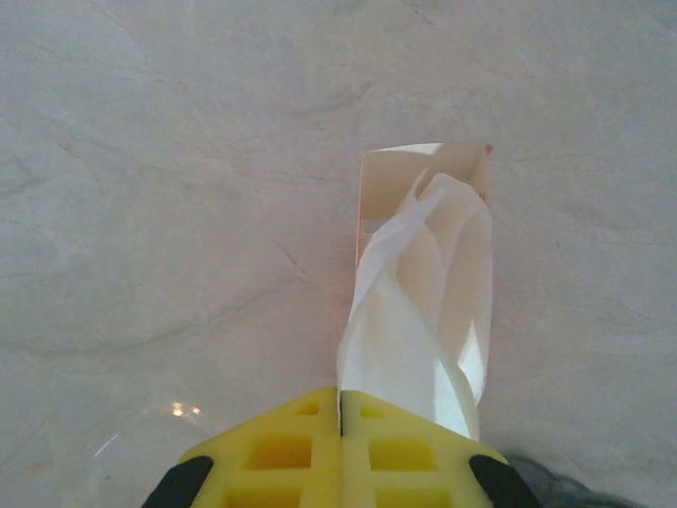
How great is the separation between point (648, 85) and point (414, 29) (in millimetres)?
168

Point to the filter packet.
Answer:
(423,164)

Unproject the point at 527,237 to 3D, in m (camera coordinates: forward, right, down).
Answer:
(0.266, 0.125, -0.012)

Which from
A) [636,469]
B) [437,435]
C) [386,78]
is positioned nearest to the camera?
[437,435]

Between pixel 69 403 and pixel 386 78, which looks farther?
pixel 386 78

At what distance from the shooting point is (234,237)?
27.6cm

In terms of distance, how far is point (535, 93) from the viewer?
28.8 cm

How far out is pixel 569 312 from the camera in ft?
0.834

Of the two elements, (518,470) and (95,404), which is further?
(95,404)

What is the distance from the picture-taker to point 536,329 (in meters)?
0.253

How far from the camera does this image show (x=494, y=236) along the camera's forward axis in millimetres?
267

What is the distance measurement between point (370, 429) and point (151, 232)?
0.249 metres

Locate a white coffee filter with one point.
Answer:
(418, 306)

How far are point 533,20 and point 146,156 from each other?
0.975 ft

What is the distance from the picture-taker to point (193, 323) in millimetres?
265

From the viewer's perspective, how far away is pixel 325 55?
0.304m

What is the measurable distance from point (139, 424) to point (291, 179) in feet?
0.598

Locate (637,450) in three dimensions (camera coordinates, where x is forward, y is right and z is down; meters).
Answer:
(0.235, 0.174, 0.111)

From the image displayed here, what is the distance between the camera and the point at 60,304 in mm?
272
